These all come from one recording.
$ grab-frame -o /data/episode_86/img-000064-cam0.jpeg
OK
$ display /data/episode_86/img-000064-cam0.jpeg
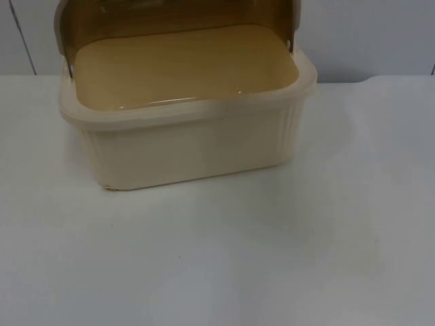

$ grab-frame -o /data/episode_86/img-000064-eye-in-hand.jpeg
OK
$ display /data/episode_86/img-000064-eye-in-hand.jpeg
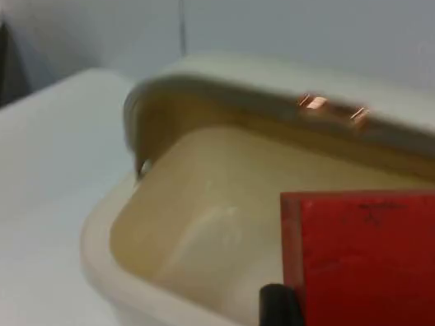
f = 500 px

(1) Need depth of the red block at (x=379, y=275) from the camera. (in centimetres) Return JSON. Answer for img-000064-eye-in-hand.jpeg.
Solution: {"estimate_cm": 9.7}
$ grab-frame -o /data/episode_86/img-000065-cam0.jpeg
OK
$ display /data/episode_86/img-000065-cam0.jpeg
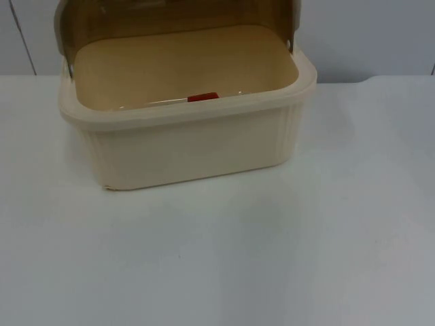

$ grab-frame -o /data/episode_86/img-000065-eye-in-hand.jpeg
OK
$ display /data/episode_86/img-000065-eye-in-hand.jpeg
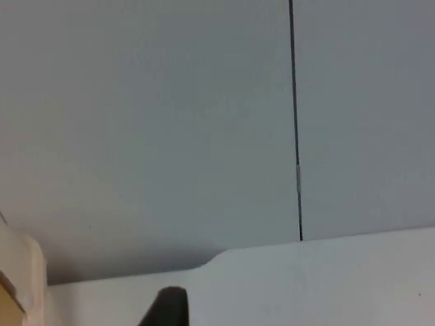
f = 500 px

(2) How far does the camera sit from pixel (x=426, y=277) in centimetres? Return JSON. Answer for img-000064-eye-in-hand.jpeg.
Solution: {"estimate_cm": 9.6}
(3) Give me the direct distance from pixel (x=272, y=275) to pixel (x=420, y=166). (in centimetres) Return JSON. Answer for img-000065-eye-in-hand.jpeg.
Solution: {"estimate_cm": 24.0}
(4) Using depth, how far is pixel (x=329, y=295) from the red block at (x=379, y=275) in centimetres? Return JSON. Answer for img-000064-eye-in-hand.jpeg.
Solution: {"estimate_cm": 1.1}
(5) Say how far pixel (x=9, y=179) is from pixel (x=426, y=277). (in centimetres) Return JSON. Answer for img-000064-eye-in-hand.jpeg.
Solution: {"estimate_cm": 62.5}
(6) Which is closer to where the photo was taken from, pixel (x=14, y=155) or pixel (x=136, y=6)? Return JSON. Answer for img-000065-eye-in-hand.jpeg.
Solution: {"estimate": "pixel (x=136, y=6)"}
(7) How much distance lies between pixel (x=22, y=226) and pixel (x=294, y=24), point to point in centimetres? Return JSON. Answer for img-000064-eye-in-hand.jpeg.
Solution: {"estimate_cm": 38.3}
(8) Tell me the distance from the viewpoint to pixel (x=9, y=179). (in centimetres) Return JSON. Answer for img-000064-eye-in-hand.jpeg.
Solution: {"estimate_cm": 64.2}
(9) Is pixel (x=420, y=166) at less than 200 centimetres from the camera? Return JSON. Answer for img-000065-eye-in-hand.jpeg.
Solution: {"estimate": true}
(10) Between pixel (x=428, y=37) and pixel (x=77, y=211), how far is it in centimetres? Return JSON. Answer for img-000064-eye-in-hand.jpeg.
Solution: {"estimate_cm": 42.0}
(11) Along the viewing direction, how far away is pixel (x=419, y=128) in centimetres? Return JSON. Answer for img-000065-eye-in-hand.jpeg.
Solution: {"estimate_cm": 61.1}
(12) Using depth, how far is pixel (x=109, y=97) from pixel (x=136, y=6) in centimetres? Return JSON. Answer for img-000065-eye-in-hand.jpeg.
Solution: {"estimate_cm": 11.1}
